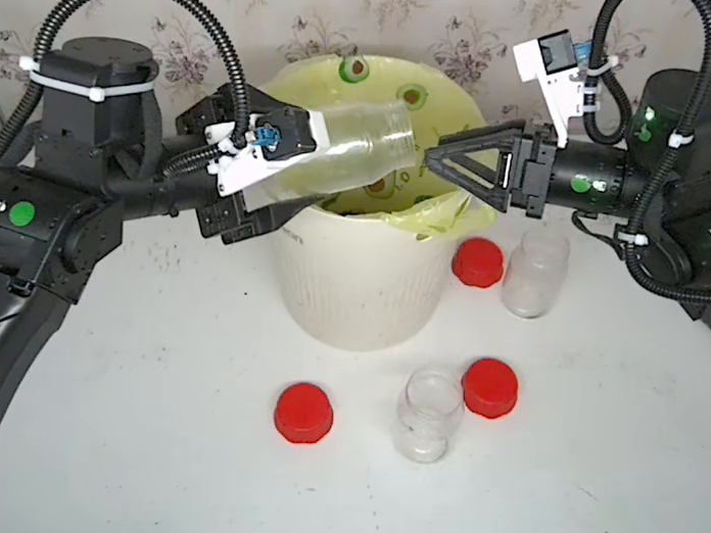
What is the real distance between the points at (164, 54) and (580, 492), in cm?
84.4
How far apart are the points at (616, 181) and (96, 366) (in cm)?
68.4
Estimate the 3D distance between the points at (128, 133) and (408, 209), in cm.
33.8
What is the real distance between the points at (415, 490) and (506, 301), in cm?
29.2
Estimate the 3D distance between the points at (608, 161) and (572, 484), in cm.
45.2
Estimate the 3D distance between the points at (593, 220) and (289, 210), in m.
0.256
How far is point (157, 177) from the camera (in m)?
0.531
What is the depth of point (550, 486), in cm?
86.3
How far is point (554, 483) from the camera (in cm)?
86.7
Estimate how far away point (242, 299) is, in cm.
103.5
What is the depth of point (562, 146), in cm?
60.1
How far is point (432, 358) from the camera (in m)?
0.973
